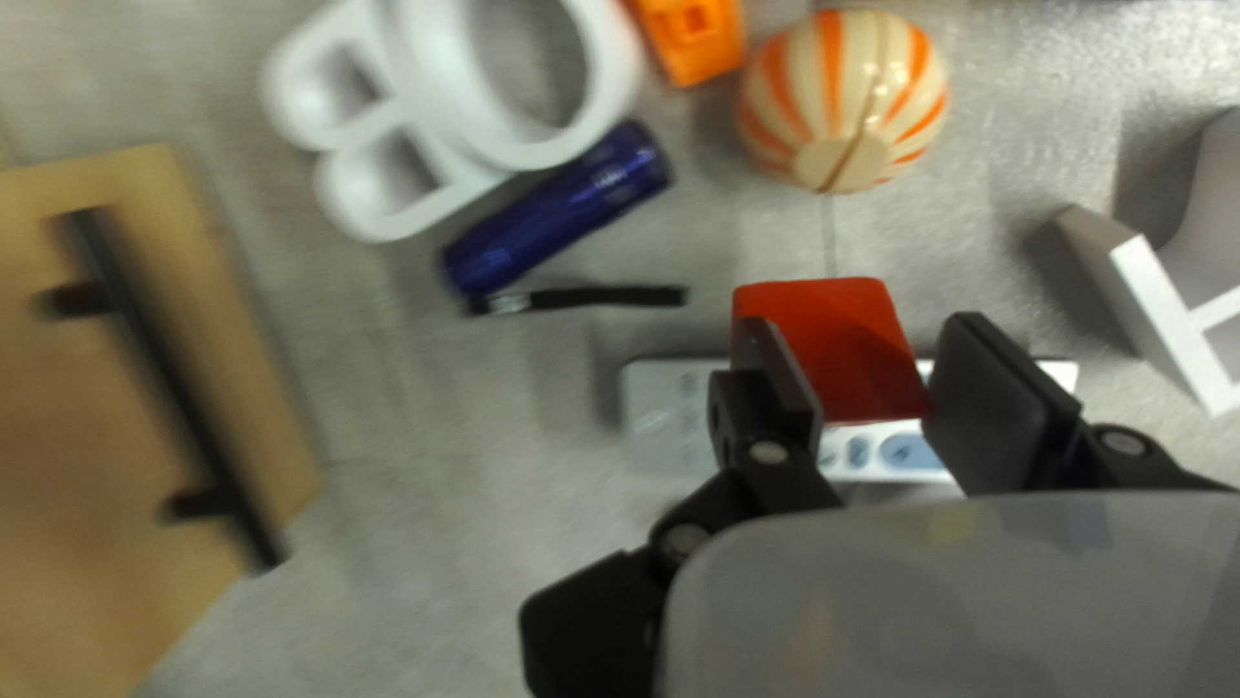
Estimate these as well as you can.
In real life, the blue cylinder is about 82 mm long.
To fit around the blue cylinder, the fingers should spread 21 mm.
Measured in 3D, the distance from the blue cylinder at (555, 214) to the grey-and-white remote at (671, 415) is 76 mm.
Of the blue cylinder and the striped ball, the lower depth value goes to the striped ball.
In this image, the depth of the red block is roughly 166 mm.
